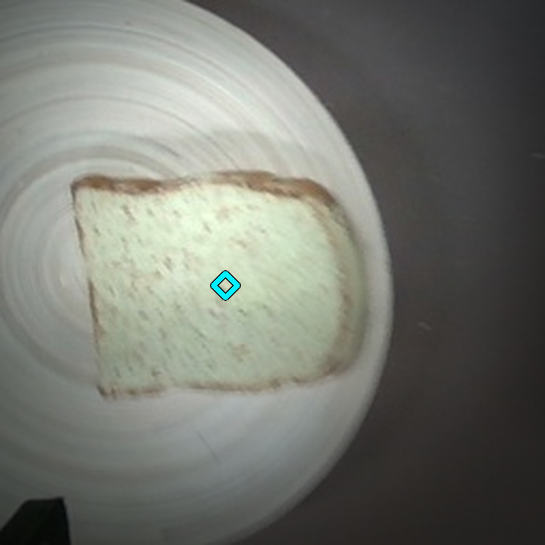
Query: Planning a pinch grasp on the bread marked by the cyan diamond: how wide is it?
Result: 146 mm
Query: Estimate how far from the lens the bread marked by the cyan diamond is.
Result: 416 mm
